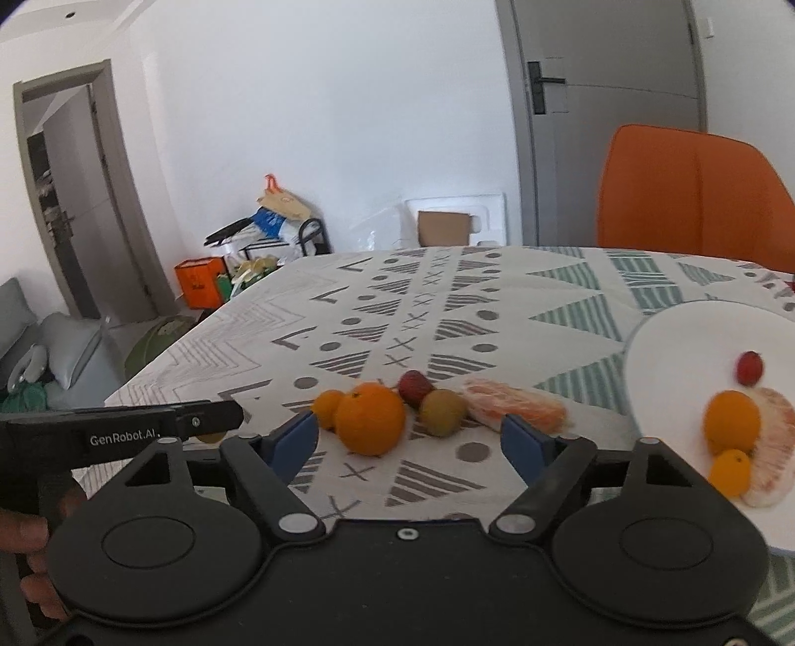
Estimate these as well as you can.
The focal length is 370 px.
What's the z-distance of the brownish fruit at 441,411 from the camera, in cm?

Looks like 20.2 cm.

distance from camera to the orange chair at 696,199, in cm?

50.6 cm, roughly.

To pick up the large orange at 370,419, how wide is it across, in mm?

41 mm or so.

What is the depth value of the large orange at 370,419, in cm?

It's roughly 19.3 cm from the lens.

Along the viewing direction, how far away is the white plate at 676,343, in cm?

Roughly 19.8 cm.

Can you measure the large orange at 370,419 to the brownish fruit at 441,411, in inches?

Estimated: 1.6 in.

